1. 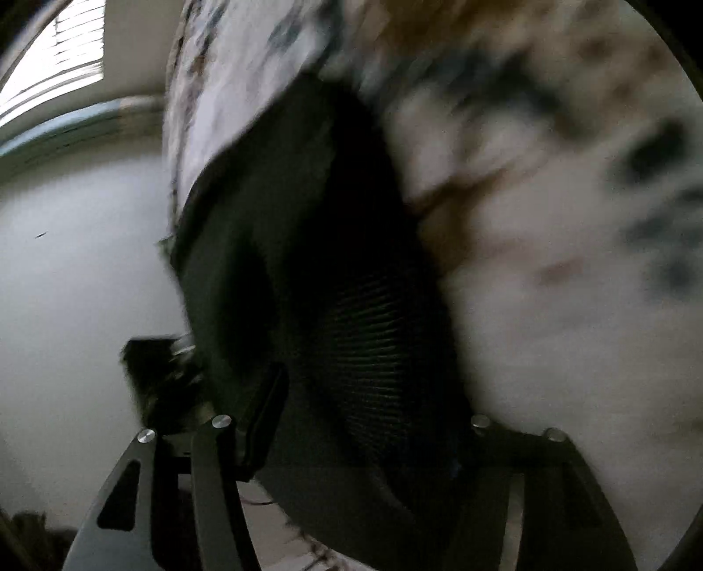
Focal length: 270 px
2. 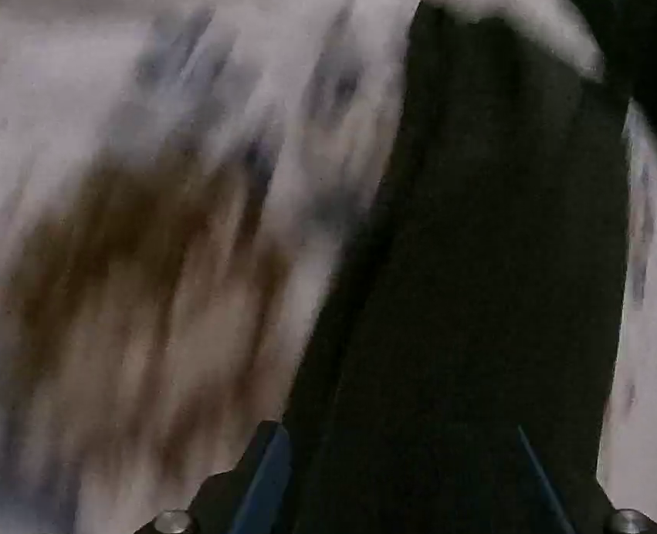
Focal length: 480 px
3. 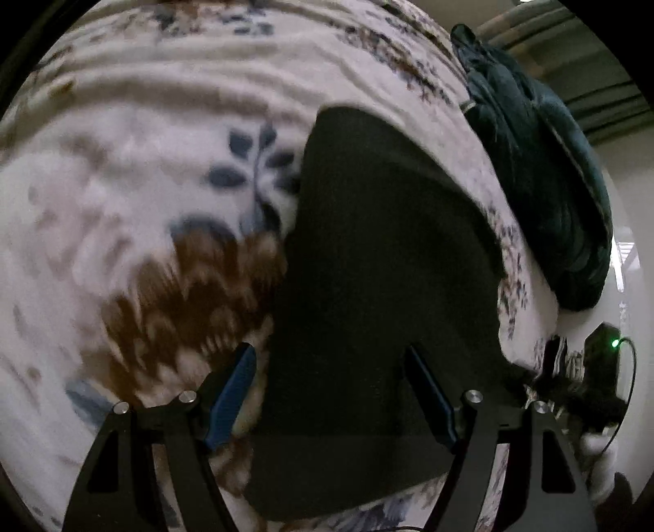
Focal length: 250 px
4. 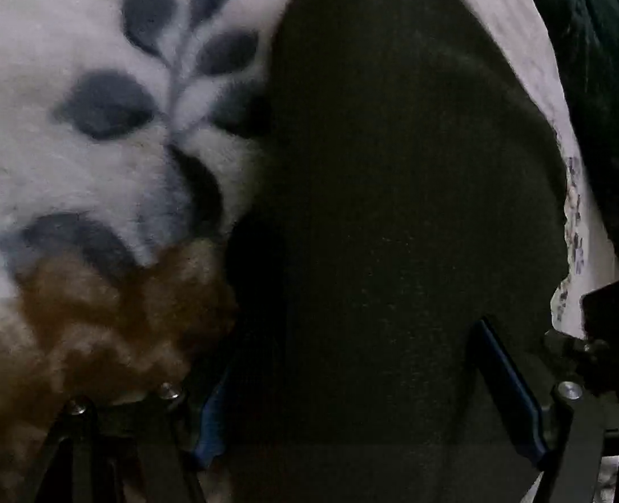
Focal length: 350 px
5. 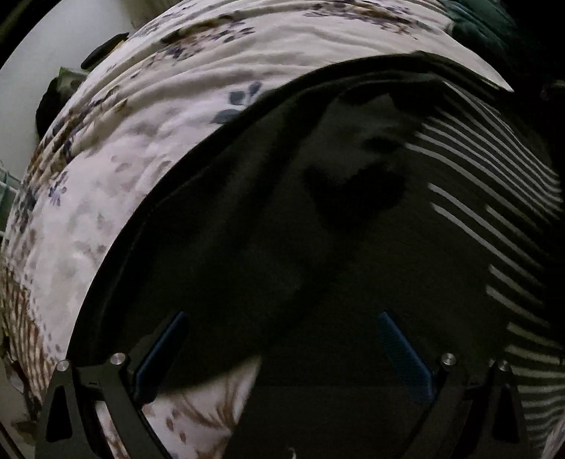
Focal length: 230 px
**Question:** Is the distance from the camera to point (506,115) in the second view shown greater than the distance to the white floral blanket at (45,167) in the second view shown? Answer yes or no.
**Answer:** yes

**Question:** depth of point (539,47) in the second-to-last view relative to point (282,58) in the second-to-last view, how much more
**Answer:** 18.9 cm

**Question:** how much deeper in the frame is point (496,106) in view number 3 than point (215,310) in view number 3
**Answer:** 25.9 cm

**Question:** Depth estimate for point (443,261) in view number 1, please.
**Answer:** 7.7 cm

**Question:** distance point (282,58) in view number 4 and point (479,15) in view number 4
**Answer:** 19.9 cm

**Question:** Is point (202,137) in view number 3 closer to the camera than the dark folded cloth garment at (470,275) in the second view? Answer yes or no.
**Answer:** yes

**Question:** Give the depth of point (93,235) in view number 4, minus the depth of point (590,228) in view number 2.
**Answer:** -26.1 cm

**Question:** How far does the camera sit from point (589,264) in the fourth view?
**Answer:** 41.8 cm

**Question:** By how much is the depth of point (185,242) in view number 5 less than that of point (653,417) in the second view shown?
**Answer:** 20.2 cm

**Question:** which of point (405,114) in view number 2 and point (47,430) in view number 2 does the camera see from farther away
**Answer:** point (405,114) in view number 2

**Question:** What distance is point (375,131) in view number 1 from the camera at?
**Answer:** 8.2 cm

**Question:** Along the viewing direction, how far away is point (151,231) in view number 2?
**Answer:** 20.0 cm

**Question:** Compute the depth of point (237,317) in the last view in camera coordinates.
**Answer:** 13.9 cm

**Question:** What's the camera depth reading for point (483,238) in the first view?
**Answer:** 6.3 cm

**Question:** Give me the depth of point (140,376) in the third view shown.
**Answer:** 9.4 cm

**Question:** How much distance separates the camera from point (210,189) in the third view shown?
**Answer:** 12.7 cm

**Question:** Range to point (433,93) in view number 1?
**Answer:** 6.0 cm

